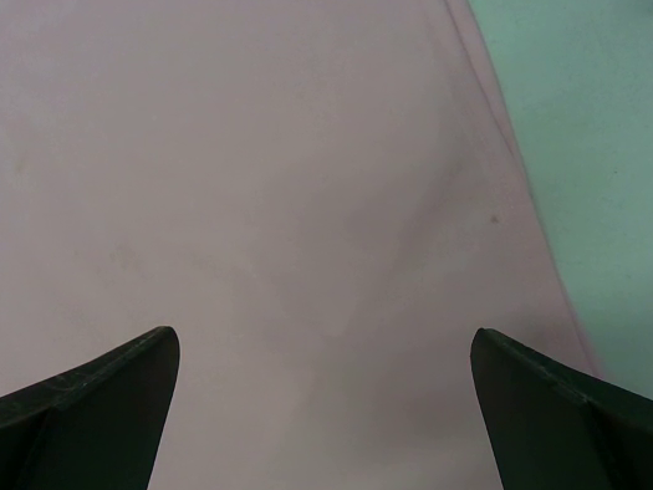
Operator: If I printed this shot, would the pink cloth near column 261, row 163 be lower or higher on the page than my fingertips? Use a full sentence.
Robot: In the shot, the pink cloth near column 261, row 163 appears higher than the fingertips.
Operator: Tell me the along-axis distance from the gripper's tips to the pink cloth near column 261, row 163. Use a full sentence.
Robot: Depth-wise, along the approach, the pink cloth near column 261, row 163 lies in front of the fingers by 14.7 cm.
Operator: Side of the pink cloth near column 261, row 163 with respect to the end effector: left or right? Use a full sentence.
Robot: The lateral correction needed for the pink cloth near column 261, row 163 is to the left.
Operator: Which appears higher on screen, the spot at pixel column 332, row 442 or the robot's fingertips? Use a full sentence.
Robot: In the 2D image, the robot's fingertips appear higher than the spot at pixel column 332, row 442.
